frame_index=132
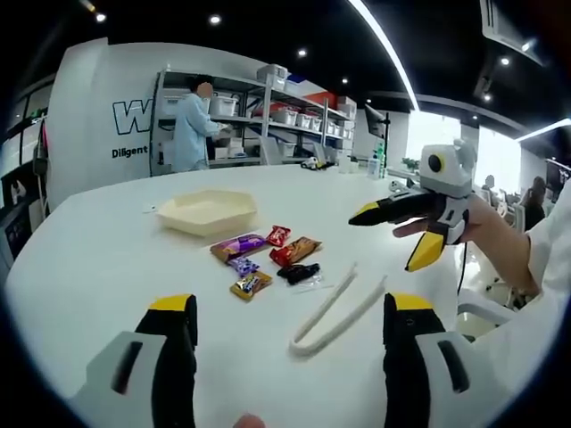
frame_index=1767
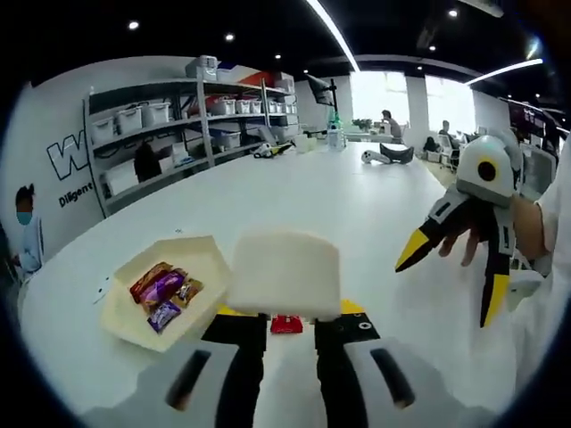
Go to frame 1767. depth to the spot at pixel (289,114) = 3902 mm
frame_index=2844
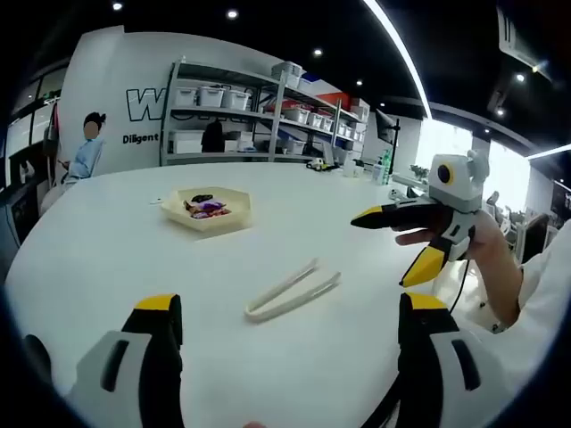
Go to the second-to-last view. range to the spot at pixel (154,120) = 1392 mm
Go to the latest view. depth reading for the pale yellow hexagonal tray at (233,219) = 354 mm
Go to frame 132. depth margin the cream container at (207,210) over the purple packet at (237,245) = 144 mm
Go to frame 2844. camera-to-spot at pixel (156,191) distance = 491 mm
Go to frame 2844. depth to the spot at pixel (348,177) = 1223 mm
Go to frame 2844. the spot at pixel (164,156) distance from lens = 1710 mm
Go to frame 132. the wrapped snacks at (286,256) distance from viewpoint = 233 mm
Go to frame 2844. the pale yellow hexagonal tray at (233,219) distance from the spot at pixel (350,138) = 4156 mm
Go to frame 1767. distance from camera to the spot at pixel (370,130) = 2877 mm
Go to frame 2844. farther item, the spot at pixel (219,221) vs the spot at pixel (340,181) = the spot at pixel (340,181)
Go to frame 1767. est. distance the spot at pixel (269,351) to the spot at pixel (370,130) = 3486 mm
